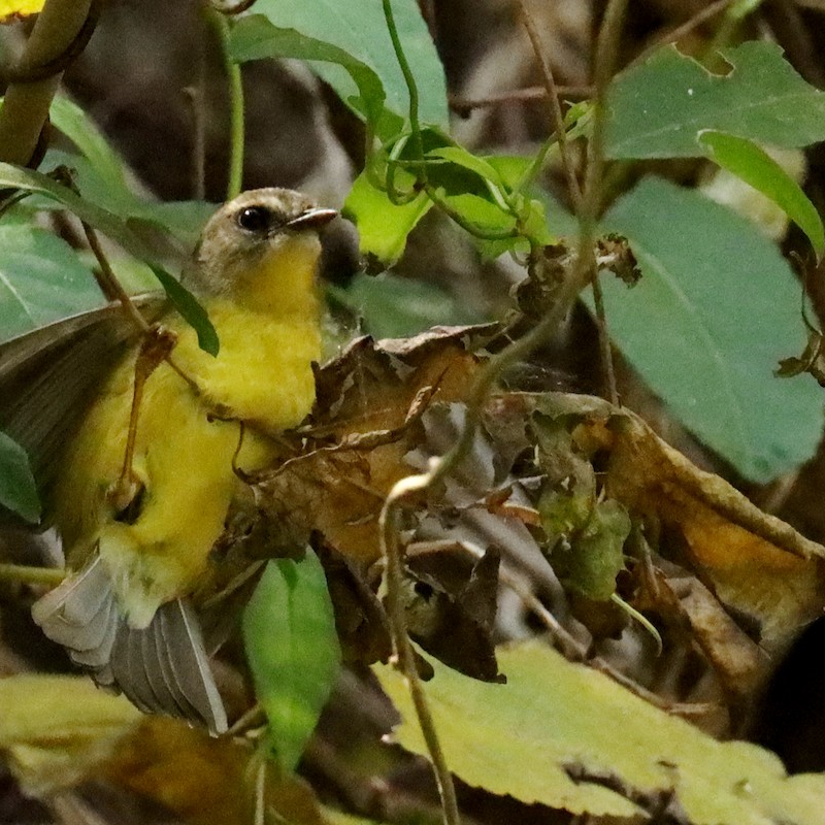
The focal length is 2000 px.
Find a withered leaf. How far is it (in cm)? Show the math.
Pixel: (701, 517)
Endpoints: (540, 394), (820, 614)
Apparent size = sqrt((820 - 540)**2 + (614 - 394)**2) = 356 px
Actual size ~ 5.9 cm
Depth = focal length * actual size / apparent size = 2000 * 5.9 / 356 = 33.1 cm
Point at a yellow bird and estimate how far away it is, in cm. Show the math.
Pixel: (185, 457)
Endpoints: (100, 680), (286, 190)
Apparent size = sqrt((286 - 100)**2 + (680 - 190)**2) = 524 px
Actual size ~ 10.3 cm
Depth = focal length * actual size / apparent size = 2000 * 10.3 / 524 = 39.3 cm
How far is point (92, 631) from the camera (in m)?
0.39
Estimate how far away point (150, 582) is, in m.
0.40
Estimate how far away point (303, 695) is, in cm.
37.1
